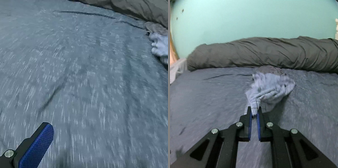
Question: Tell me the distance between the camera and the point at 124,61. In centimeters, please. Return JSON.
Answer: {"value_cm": 35.1}

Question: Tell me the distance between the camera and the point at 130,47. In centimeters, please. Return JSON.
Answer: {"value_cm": 40.7}

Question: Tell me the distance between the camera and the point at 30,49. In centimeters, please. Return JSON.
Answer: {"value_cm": 31.3}

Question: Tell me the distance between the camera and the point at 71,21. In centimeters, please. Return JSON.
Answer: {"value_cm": 44.3}

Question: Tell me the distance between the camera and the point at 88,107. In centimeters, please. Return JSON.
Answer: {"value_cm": 23.7}

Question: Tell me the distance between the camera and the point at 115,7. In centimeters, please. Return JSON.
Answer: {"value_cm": 56.7}

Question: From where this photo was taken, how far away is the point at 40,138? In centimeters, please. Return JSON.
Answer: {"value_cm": 9.3}

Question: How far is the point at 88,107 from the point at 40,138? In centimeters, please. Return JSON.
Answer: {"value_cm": 15.0}

